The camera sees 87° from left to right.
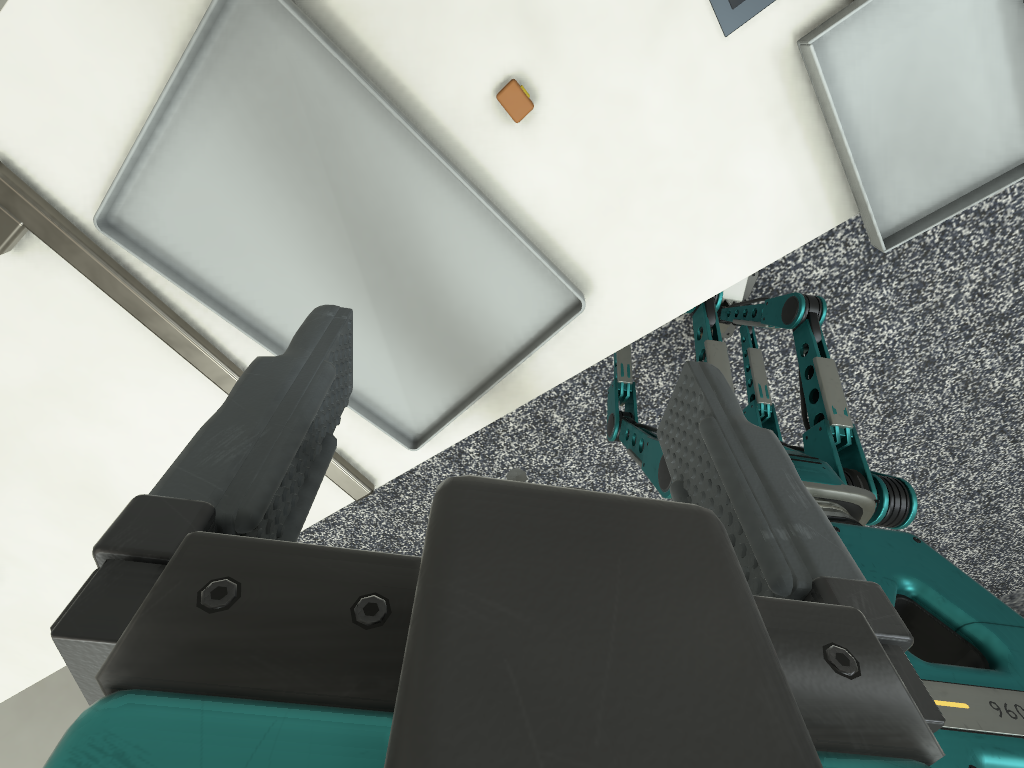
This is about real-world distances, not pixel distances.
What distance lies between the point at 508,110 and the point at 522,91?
0.019 meters

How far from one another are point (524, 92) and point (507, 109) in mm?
20

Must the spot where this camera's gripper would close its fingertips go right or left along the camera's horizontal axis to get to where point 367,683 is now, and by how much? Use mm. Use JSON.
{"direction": "left", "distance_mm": 17}

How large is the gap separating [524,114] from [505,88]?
27 millimetres

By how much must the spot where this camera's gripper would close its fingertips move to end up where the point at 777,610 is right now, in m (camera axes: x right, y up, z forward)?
(0.036, -0.034, -0.083)

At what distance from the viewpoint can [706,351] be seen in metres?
0.937

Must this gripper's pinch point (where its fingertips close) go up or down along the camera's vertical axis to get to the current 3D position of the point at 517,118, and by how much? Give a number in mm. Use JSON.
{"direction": "up", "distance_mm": 237}

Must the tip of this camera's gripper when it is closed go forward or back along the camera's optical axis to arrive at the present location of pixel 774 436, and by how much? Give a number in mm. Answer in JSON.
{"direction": "back", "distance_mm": 30}

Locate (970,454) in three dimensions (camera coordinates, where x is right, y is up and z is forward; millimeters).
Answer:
(1530, -235, 1786)

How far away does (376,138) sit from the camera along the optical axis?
505 mm

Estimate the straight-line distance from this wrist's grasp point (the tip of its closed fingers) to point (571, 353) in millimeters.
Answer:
482

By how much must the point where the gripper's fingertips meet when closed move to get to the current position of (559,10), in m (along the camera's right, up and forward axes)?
(0.039, 0.312, 0.293)

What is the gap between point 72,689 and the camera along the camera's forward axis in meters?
2.504

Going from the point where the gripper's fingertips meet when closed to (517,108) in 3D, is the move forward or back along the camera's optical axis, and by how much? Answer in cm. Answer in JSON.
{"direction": "forward", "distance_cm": 32.0}

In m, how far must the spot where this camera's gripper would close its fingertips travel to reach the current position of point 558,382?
0.502

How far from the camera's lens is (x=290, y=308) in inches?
23.82

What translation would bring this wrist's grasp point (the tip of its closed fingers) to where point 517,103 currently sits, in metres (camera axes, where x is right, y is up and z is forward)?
(0.004, 0.247, 0.318)

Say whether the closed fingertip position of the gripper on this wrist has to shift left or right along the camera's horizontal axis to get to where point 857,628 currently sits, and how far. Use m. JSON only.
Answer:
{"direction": "right", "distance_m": 0.047}

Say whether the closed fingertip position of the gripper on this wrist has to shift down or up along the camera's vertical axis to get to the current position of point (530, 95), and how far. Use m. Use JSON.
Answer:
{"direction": "up", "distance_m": 0.260}

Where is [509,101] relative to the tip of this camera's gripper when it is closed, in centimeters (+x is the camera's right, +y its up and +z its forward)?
(-0.3, 24.8, 31.7)
